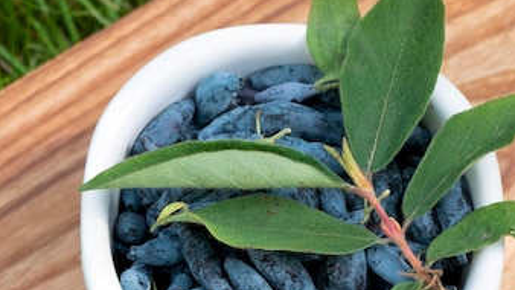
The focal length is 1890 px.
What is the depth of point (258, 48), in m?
0.508
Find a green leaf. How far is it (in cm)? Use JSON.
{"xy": [218, 167], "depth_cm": 45.0}
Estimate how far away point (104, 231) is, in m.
0.489
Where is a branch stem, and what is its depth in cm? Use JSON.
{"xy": [406, 249], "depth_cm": 46.4}
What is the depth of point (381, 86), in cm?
47.3
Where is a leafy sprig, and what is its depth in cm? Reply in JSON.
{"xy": [375, 135], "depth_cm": 47.3}
